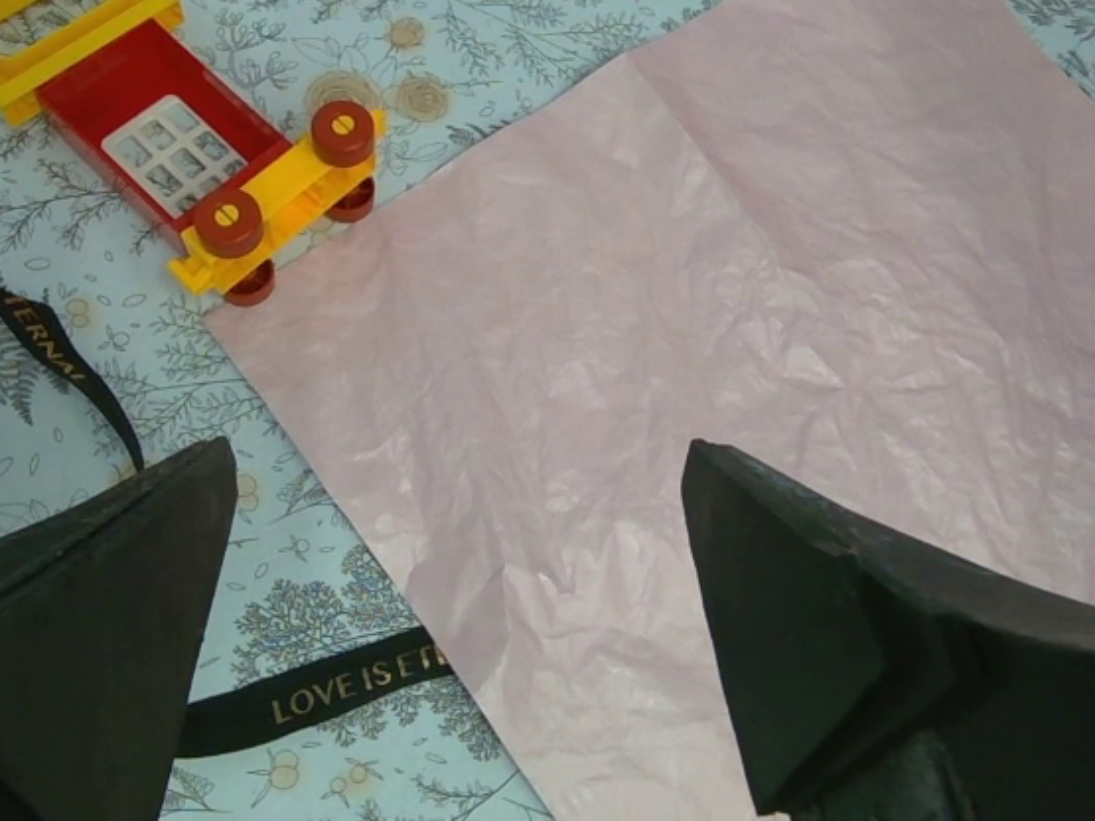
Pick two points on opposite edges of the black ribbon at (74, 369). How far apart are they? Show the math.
Physical size ≈ 8.9 cm
Edges: (0, 287), (139, 441)
Apparent size = √((139 - 0)² + (441 - 287)²) = 207 px
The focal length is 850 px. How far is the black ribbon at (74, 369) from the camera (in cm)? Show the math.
Depth = focal length × physical size / apparent size = 850 × 8.9 / 207 = 36.5 cm
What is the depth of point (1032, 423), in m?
0.46
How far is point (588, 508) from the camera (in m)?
0.40
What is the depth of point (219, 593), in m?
0.36
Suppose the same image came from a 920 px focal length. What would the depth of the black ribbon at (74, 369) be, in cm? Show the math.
Depth = focal length × physical size / apparent size = 920 × 8.9 / 207 = 39.6 cm
